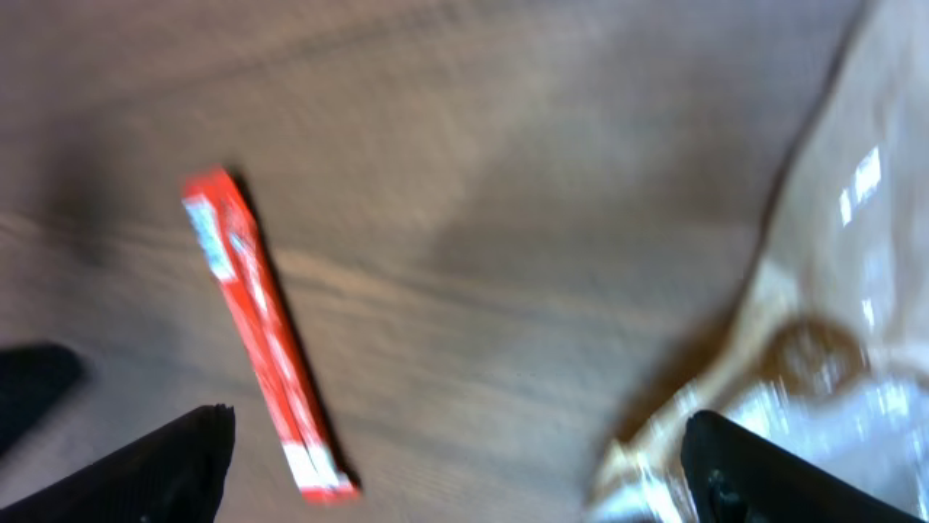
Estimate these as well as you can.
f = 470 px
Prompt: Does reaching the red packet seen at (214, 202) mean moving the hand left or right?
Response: left

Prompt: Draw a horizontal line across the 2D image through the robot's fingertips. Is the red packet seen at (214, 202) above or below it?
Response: above

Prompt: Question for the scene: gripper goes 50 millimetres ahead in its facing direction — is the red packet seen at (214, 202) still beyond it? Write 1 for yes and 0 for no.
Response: 1

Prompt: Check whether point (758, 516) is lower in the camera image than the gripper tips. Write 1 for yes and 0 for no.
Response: 1

